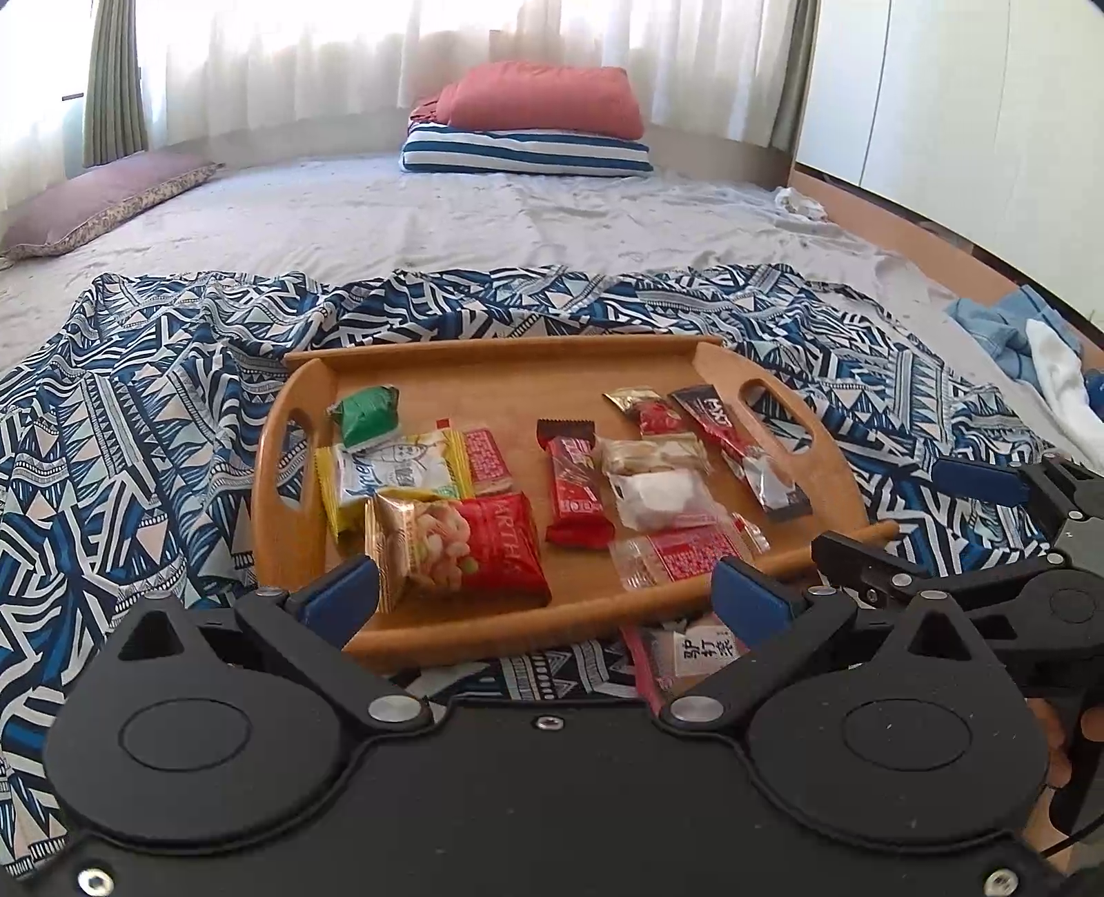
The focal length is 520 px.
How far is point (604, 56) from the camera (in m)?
1.27
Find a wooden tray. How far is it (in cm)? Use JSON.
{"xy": [504, 384], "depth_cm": 37.4}
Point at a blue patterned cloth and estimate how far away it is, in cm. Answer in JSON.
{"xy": [132, 425], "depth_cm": 29.8}
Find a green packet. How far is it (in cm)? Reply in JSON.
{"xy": [366, 415], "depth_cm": 28.5}
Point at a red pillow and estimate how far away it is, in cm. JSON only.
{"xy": [496, 94], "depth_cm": 106.9}
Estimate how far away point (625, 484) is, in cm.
28.6
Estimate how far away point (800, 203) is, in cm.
114.5
